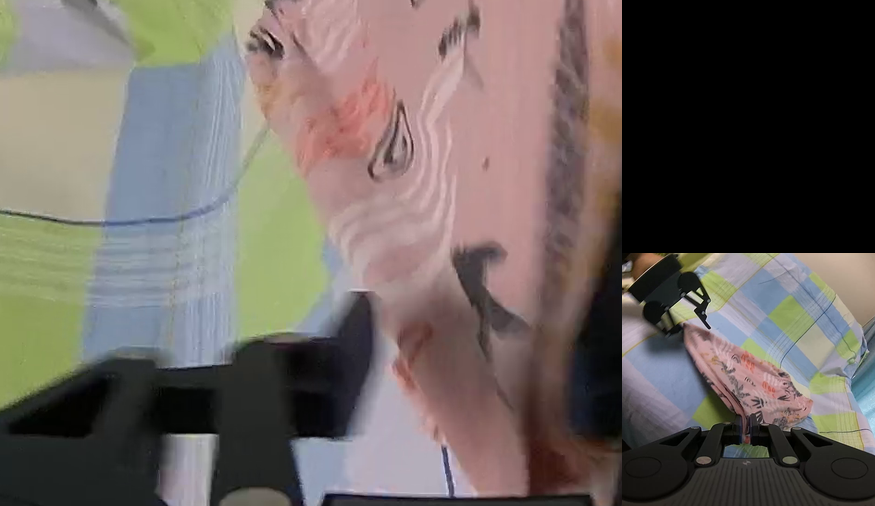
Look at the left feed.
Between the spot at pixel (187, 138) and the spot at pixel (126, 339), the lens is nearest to the spot at pixel (126, 339).
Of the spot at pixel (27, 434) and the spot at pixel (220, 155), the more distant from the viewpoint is the spot at pixel (220, 155).
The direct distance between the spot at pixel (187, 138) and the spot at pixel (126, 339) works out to 202 millimetres.
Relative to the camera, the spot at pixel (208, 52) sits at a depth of 666 millimetres.
